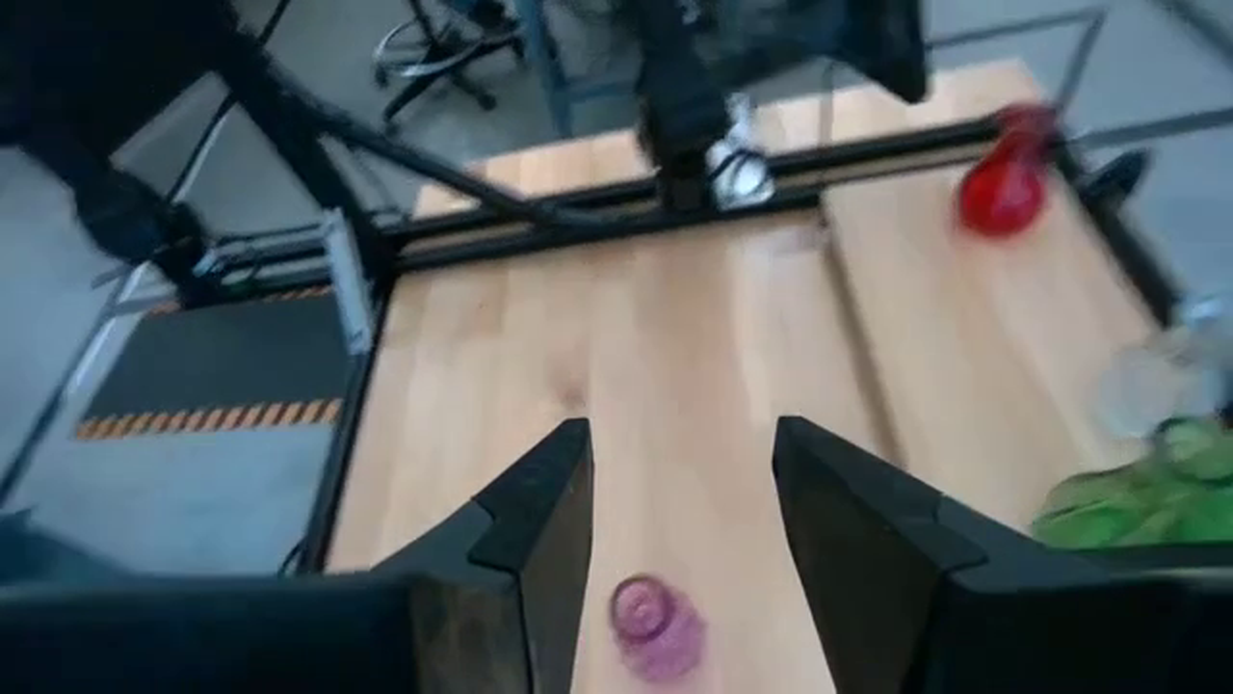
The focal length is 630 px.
Is this statement true or false: the pink bud vase at (657, 623) is not to the right of the red vase at (1004, 191)? Answer in JSON.
Answer:
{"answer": "true"}
To make the pink bud vase at (657, 623)'s bounding box enclose the red vase at (1004, 191) as well, do you extend it on the left or right side? Answer in JSON.
Answer:
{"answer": "right"}
If the camera fired its flash, would the pink bud vase at (657, 623) catch more of that light than the red vase at (1004, 191)? Answer in JSON.
Answer:
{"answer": "yes"}
To stretch a string straight from the camera to one object, which needs the longer string, the red vase at (1004, 191) or the pink bud vase at (657, 623)? Answer in JSON.
Answer:
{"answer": "the red vase"}
